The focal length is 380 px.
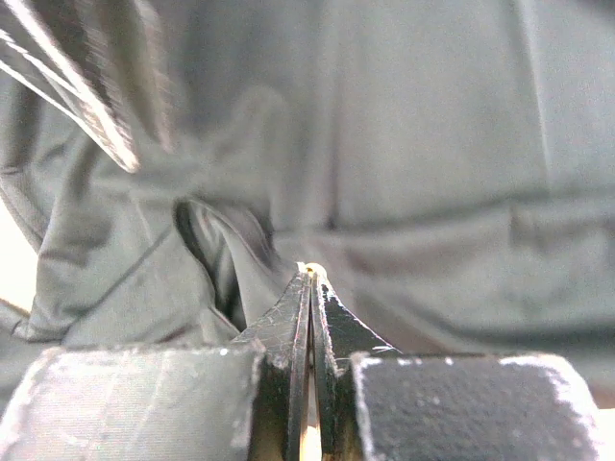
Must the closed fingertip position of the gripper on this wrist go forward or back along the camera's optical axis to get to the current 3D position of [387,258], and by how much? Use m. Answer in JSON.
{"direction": "forward", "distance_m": 0.049}

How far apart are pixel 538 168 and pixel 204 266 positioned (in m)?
0.195

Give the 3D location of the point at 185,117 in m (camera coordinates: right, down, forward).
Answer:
(-0.076, -0.070, 0.221)

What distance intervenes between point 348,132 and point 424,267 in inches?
3.36

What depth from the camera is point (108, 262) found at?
0.238 m

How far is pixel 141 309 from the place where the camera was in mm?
225

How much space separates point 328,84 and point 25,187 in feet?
0.650

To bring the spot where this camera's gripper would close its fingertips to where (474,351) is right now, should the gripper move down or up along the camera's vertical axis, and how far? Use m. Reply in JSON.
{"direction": "down", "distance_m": 0.043}

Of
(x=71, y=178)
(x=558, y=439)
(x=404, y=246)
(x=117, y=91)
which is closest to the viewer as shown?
(x=558, y=439)

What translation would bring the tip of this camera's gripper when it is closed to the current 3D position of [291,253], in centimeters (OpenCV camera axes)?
(-1.1, -0.9, 5.3)

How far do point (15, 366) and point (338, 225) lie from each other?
0.240m

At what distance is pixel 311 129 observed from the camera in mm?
207

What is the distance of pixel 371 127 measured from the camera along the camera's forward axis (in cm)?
21.0

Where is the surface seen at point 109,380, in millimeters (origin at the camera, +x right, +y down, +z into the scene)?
(-17, 12, 32)

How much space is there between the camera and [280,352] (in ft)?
0.238

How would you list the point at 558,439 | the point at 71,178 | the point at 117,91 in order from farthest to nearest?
the point at 71,178
the point at 117,91
the point at 558,439

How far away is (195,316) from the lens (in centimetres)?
22.6

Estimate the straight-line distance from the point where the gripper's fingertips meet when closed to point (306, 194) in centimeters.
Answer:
7.0

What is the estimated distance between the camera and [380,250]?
198 mm

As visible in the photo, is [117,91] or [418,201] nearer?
[117,91]

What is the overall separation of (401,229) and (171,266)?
137 millimetres

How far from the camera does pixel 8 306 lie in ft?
0.810

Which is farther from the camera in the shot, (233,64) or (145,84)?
(233,64)

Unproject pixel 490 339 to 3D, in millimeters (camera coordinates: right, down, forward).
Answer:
(95, 56, 202)

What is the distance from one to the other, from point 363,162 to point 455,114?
55 millimetres

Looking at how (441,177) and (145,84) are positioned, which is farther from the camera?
(441,177)

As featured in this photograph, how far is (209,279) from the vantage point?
22.3cm
